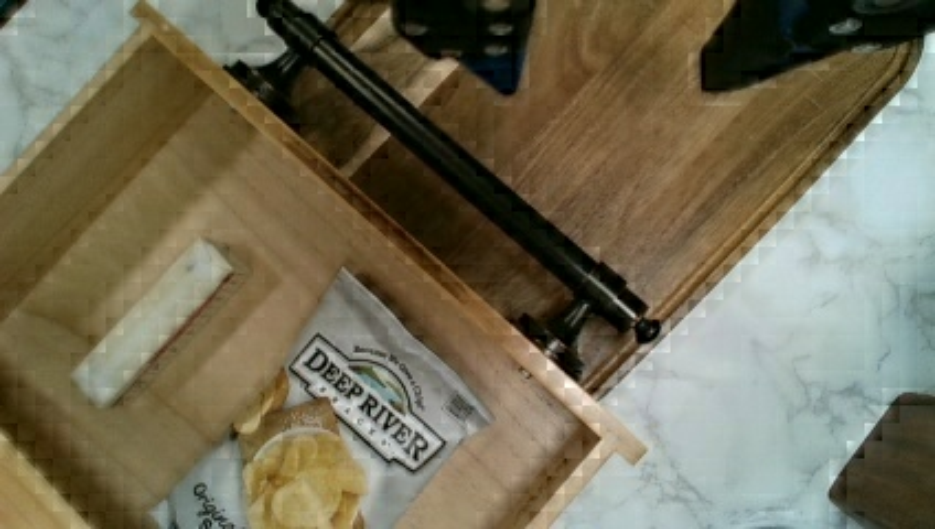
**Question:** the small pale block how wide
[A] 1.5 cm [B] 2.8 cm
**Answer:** B

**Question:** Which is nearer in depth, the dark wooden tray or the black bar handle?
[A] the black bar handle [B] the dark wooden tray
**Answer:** A

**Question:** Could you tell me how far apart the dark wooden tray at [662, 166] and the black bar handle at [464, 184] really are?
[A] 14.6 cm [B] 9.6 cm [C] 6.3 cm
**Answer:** A

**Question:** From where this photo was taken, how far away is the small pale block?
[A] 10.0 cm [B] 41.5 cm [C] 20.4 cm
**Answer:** B

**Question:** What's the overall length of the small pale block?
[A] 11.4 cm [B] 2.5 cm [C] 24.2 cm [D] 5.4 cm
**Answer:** A

